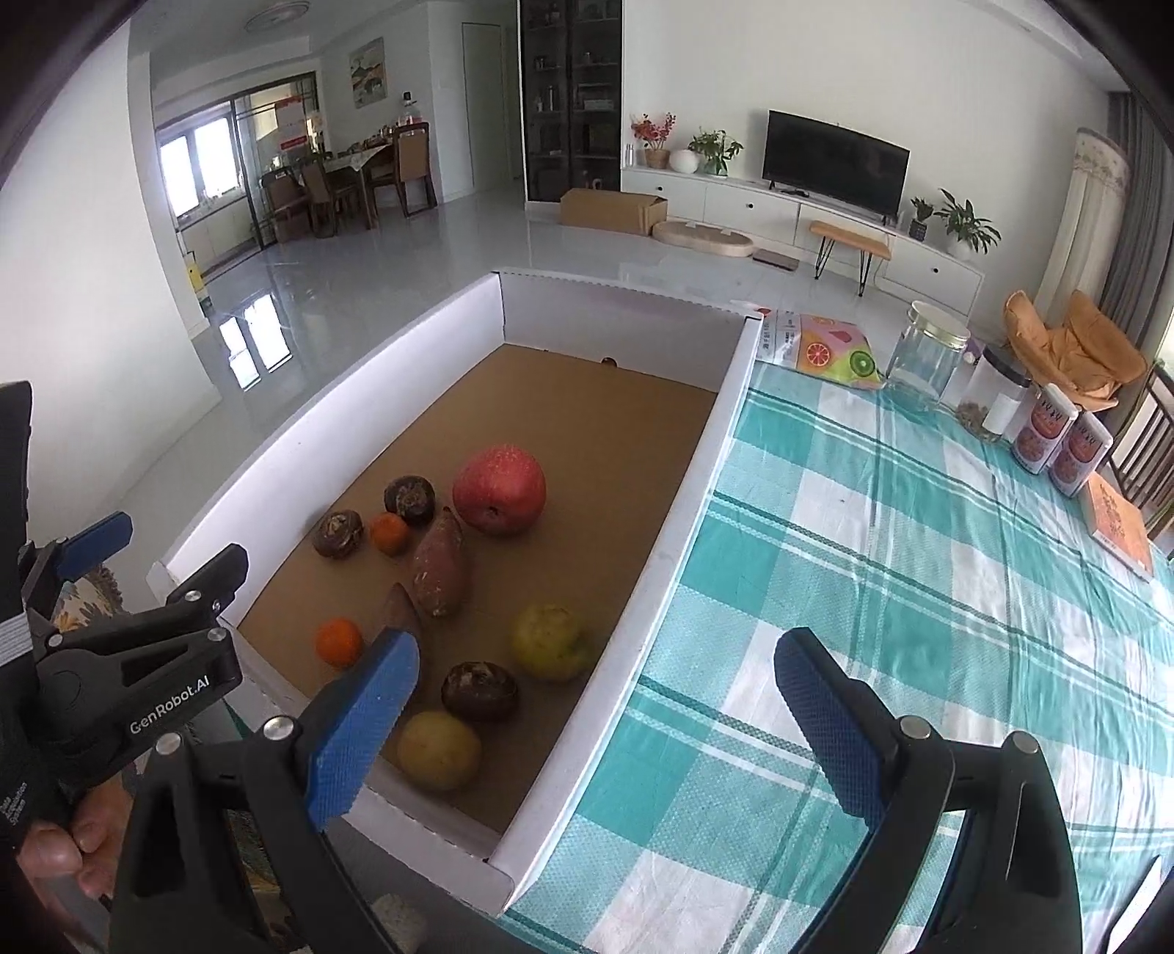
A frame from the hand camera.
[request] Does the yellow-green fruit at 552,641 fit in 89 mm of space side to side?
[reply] yes
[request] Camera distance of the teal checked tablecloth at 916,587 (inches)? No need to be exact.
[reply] Close to 12 in.
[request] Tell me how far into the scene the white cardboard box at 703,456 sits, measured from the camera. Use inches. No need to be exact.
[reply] The depth is 10 in.
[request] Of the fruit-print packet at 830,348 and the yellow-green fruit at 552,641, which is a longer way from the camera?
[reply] the fruit-print packet
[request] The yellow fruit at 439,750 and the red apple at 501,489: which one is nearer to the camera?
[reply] Going with the yellow fruit.
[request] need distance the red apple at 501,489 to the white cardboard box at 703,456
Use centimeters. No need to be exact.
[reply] About 13 cm, straight-line.
